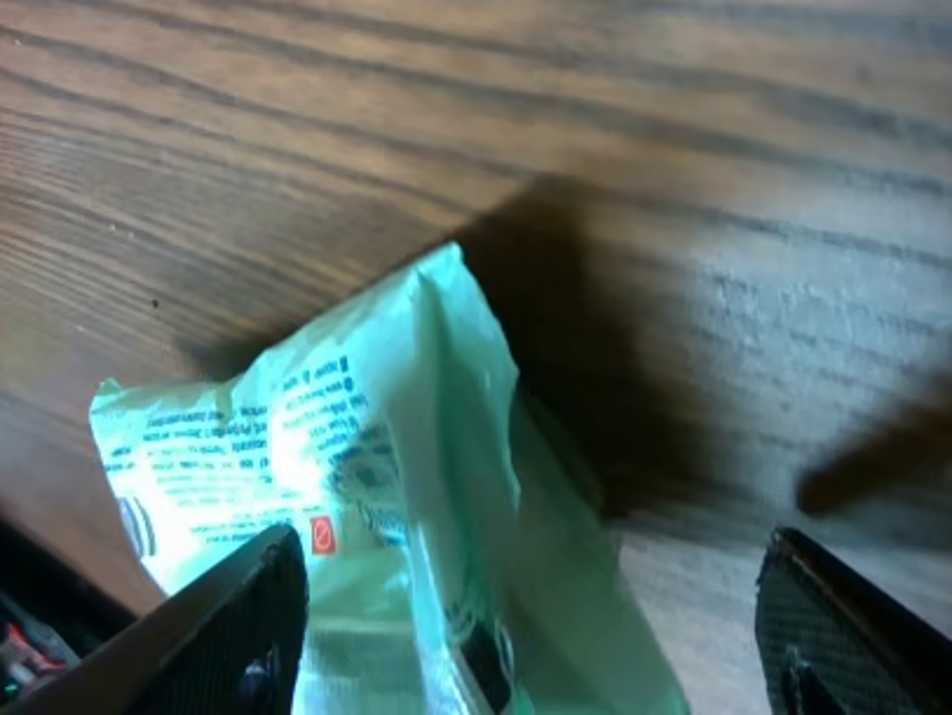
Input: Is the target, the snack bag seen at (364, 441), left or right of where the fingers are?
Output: left
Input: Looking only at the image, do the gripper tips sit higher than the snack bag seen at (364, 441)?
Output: no
